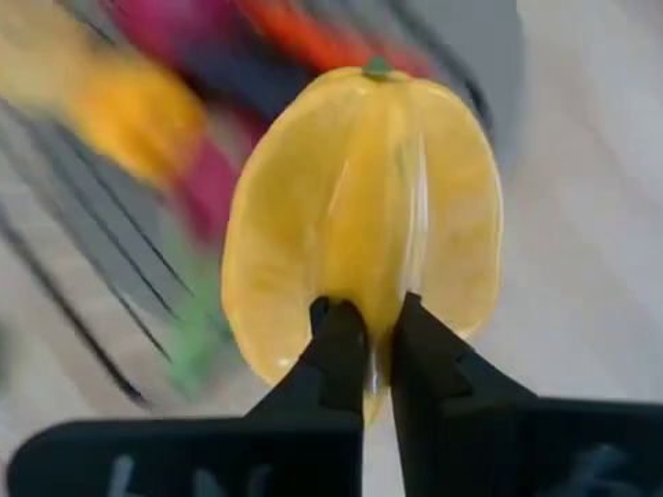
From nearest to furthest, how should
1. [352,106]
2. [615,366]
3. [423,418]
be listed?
[423,418] < [352,106] < [615,366]

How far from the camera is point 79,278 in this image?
34.6 centimetres

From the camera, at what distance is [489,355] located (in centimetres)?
31.8

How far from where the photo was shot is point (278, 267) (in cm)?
11.2

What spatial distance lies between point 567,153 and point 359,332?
28.7cm

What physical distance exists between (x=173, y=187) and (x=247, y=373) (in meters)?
0.159

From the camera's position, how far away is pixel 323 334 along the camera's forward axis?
8.4 cm

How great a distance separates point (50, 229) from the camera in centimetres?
34.8

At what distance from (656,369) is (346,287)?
306 millimetres

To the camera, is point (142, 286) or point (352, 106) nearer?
point (352, 106)

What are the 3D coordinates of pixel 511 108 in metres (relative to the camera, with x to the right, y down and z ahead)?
(0.126, -0.098, 0.316)

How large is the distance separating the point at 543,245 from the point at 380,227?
259 mm

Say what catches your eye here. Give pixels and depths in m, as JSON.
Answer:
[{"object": "ribbed yellow fruit", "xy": [362, 220], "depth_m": 0.096}]

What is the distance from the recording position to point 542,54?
31.4 cm

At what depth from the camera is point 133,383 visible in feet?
1.121

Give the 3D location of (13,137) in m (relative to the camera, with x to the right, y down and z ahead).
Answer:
(-0.260, -0.091, 0.350)

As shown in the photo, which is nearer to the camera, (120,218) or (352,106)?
(352,106)

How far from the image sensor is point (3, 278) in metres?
0.352
